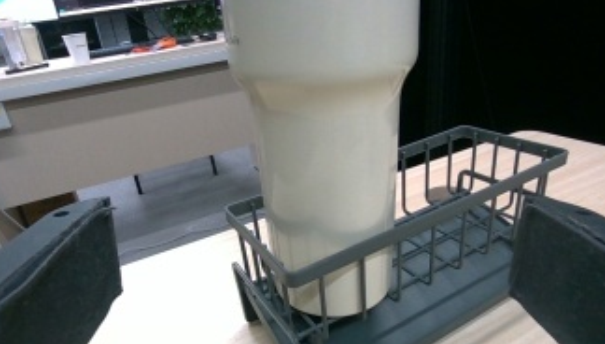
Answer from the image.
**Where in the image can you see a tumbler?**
(325,124)

